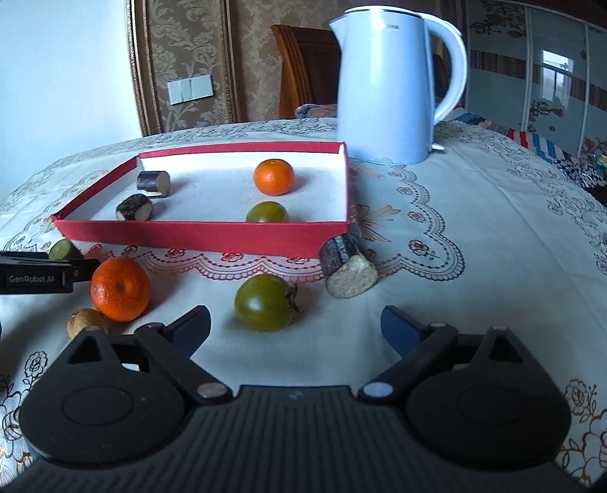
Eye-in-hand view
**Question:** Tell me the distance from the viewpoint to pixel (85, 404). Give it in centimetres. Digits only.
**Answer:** 4.1

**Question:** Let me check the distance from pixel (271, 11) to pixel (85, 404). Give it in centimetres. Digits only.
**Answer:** 143.5

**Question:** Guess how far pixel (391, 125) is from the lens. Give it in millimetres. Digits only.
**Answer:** 352

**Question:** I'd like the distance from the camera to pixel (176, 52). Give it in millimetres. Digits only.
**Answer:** 806

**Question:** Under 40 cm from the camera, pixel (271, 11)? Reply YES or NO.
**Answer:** NO

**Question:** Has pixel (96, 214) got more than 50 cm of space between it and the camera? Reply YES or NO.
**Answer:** NO

